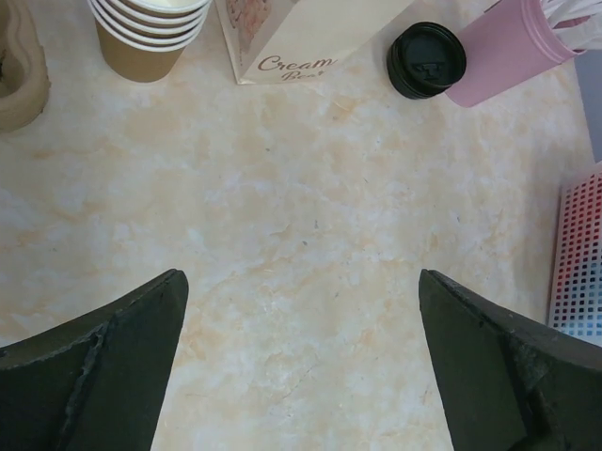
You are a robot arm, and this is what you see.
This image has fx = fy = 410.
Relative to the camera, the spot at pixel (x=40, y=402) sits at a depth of 66 millimeters.
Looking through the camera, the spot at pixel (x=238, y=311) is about 403 millimeters away.
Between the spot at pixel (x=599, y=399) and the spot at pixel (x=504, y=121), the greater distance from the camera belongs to the spot at pixel (x=504, y=121).
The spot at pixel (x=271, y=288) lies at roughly 421 millimeters from the camera.
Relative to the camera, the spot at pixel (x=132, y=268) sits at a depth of 365 millimeters.
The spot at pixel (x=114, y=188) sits 368 millimeters from the camera.
